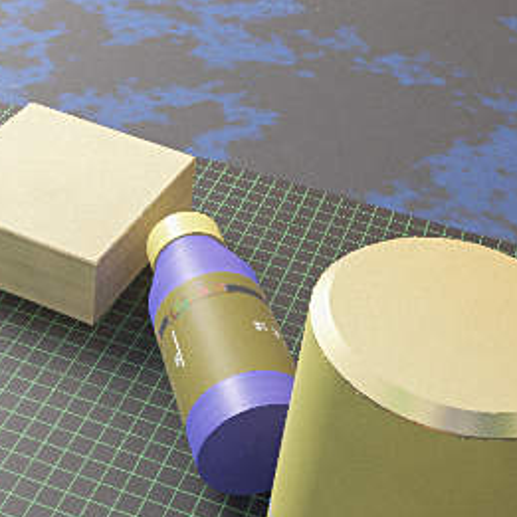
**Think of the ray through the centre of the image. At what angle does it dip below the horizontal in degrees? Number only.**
37

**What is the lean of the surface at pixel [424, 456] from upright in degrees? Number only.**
0

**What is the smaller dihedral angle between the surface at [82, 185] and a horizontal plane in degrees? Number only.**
0

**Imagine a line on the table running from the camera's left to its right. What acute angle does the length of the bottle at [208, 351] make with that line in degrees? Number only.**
74

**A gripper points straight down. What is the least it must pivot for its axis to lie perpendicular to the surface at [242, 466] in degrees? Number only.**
90

